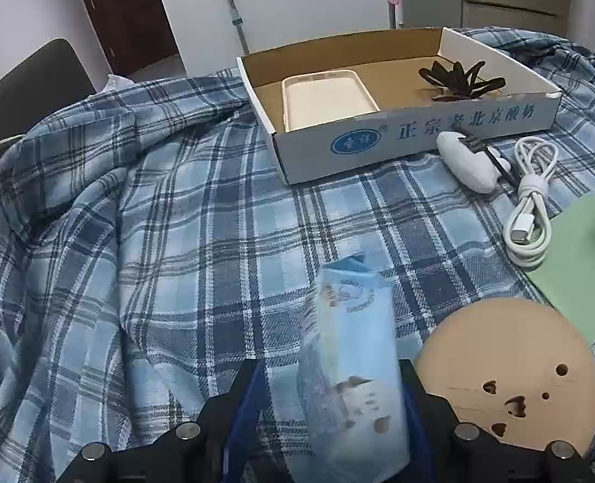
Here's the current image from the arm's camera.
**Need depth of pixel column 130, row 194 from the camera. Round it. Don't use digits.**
twenty-four centimetres

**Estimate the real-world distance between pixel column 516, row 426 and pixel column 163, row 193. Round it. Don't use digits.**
twenty-five centimetres

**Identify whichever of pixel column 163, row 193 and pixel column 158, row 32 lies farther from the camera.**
pixel column 158, row 32

